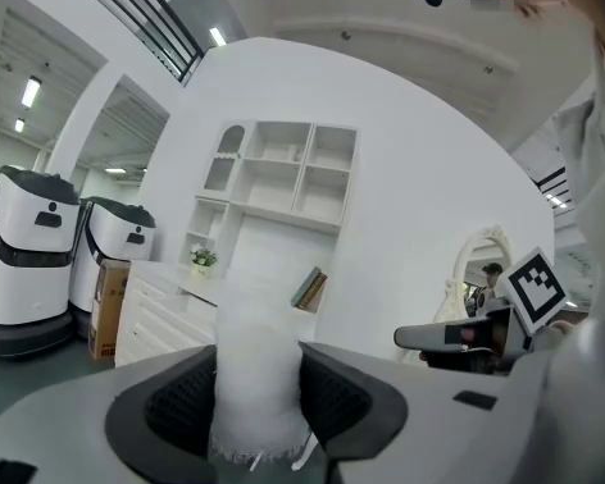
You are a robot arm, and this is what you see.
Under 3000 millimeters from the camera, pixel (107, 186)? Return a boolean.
false

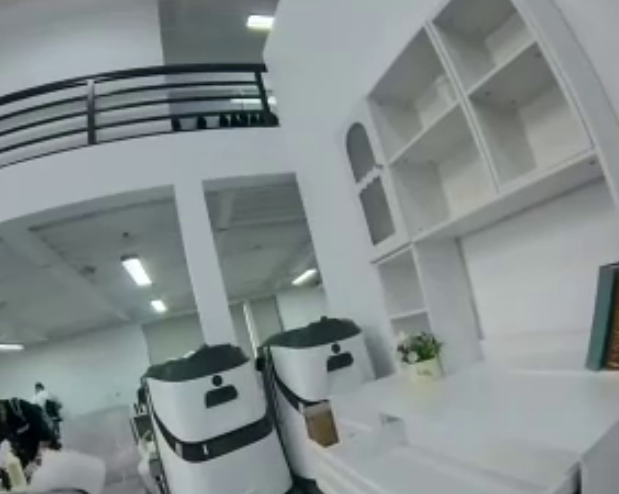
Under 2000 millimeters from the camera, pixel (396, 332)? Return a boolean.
true

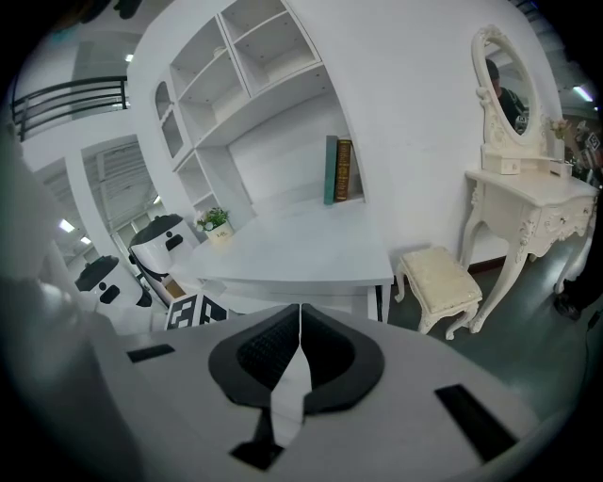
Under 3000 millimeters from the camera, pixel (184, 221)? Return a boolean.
true

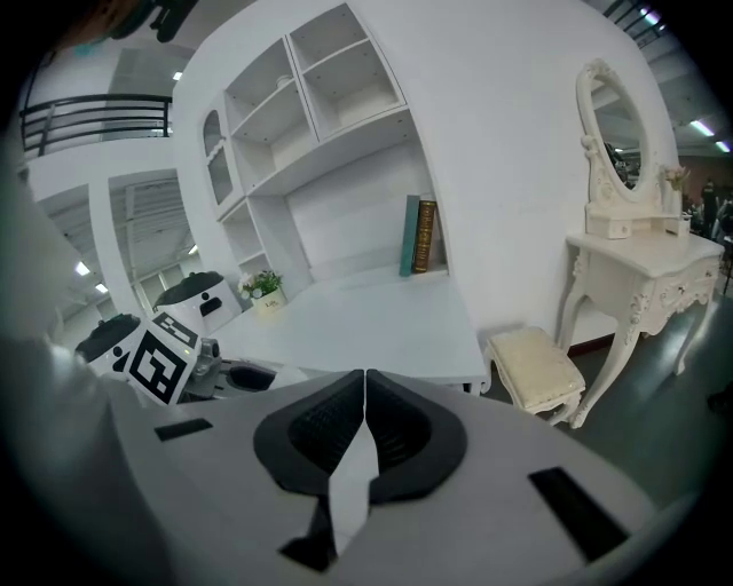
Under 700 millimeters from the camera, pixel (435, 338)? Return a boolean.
true

